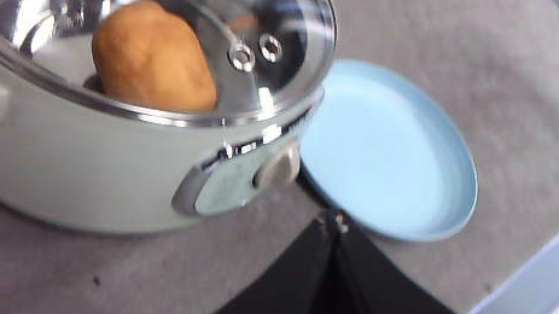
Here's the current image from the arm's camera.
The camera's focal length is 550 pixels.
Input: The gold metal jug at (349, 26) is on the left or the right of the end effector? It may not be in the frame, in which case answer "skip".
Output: skip
